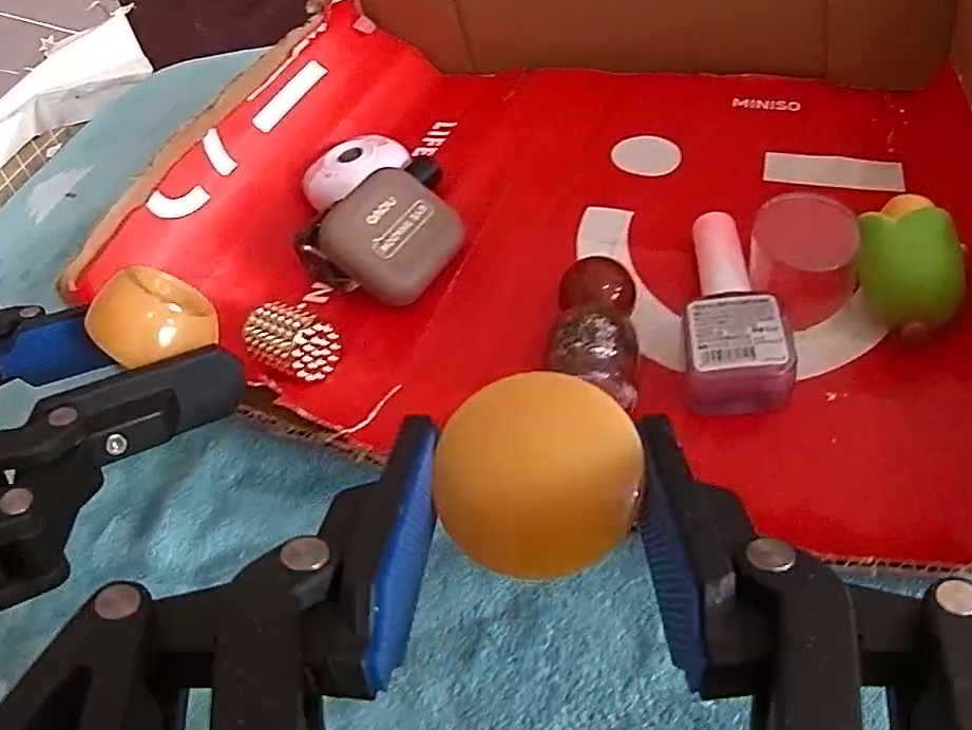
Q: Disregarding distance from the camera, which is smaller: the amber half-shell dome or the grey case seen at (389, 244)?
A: the amber half-shell dome
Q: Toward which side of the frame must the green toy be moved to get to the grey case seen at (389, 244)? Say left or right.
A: left
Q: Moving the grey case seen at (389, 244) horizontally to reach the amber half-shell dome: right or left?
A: right
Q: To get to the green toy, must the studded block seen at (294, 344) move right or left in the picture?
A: right
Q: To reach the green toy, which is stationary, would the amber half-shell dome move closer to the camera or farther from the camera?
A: farther
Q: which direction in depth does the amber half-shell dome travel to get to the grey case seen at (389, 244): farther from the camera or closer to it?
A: farther
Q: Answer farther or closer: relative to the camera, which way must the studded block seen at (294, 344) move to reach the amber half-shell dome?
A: closer
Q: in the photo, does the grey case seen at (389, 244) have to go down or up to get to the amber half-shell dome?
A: down
